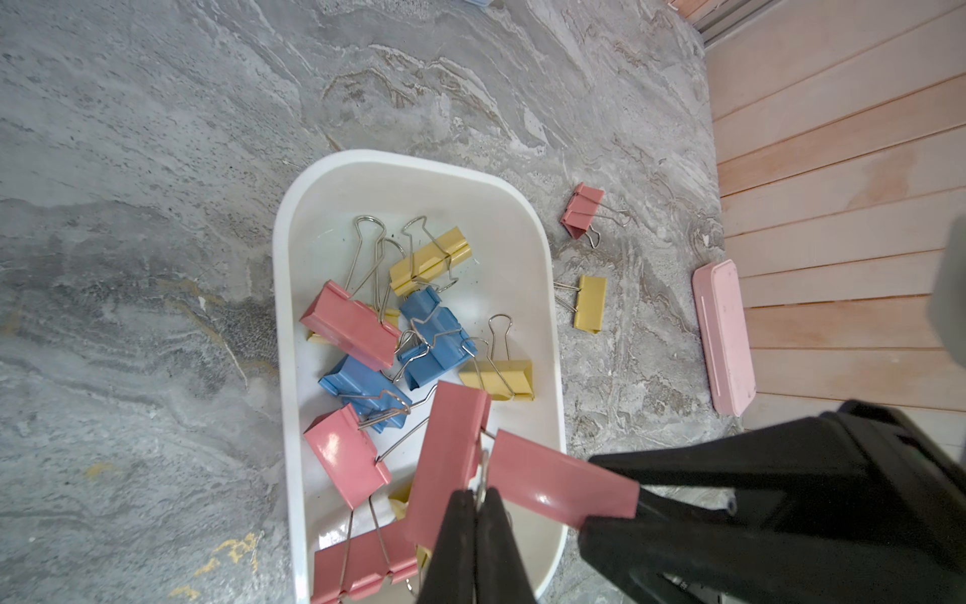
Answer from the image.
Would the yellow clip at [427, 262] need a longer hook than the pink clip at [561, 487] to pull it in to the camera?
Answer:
yes
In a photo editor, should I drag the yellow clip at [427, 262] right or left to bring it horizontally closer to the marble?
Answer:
left
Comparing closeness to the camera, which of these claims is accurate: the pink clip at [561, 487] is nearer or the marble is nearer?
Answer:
the pink clip is nearer
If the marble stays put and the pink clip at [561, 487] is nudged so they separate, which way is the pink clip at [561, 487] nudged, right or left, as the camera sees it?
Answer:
right
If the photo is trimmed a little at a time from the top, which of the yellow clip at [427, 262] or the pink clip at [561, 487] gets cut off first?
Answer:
the yellow clip
